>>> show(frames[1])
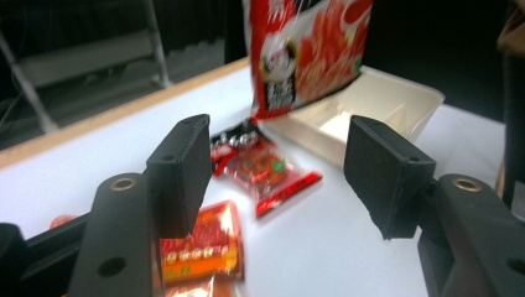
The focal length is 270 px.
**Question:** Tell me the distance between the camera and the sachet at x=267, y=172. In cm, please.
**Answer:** The depth is 33.4 centimeters.

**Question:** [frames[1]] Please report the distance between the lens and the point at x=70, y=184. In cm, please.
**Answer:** 33.7 centimeters or so.

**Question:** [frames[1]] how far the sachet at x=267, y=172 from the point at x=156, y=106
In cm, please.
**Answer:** Best guess: 27.6 centimeters.

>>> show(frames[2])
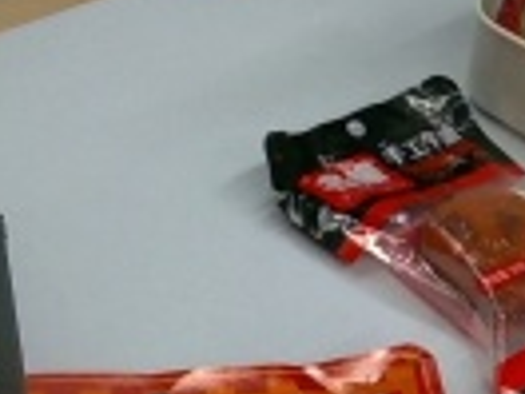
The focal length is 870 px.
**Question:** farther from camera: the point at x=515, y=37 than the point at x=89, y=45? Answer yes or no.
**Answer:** no

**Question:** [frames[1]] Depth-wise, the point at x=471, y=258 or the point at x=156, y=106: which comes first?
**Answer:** The point at x=471, y=258 is the nearer one.

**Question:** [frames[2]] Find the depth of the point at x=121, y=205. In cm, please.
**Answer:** Depth: 36.1 centimeters.

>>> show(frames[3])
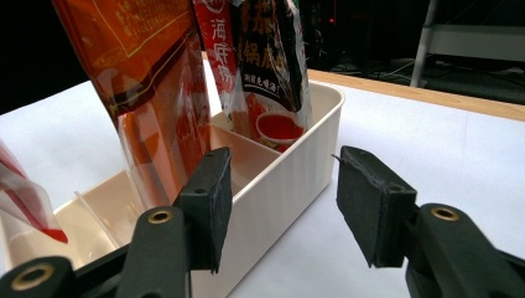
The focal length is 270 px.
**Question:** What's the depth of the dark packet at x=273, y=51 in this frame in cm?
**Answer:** Roughly 18.1 centimeters from the viewpoint.

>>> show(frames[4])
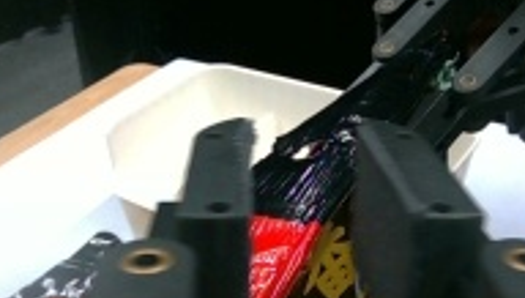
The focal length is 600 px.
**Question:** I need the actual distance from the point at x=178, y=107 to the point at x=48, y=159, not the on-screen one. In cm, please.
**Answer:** I get 16.6 centimeters.

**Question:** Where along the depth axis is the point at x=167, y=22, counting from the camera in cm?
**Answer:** 159.1 centimeters.

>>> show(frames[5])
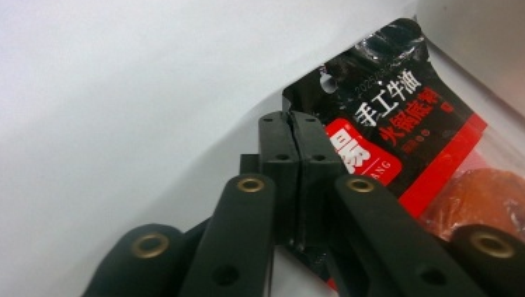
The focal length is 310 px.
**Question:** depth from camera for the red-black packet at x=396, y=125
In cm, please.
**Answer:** The camera is 12.1 centimeters from the red-black packet at x=396, y=125.

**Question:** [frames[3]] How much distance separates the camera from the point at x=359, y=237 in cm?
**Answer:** Maybe 8.4 centimeters.

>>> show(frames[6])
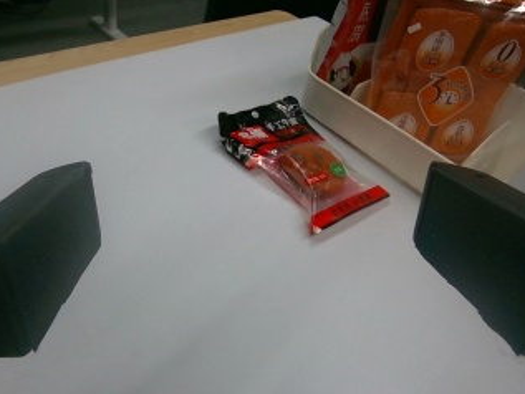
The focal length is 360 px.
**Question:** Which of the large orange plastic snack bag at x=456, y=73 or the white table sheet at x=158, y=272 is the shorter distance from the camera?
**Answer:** Pretty sure it's the white table sheet.

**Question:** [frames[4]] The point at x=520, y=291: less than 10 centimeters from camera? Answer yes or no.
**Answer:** yes

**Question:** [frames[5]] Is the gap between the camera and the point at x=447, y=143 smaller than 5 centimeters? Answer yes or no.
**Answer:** no

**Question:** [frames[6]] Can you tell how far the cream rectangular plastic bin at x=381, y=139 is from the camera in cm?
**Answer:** 37.1 centimeters from the camera.

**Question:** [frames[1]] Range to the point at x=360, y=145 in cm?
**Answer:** 10.0 centimeters, roughly.

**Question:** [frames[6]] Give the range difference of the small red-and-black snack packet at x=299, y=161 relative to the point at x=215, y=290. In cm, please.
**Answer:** I'd say 8.5 centimeters.

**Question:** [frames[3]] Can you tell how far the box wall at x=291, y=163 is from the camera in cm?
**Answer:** 17.8 centimeters from the camera.

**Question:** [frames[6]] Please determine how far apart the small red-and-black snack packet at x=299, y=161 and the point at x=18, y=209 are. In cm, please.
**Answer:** Around 27.9 centimeters, point to point.

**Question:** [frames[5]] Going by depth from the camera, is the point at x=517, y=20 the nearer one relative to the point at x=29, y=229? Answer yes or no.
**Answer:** no

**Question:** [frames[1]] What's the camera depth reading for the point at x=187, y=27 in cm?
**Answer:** It's roughly 238.8 centimeters from the lens.

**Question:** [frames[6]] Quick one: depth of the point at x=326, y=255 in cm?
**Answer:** 29.1 centimeters.

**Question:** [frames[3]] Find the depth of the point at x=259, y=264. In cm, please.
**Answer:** The depth is 20.7 centimeters.

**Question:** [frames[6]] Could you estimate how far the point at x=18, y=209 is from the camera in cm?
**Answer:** That's 6.2 centimeters.

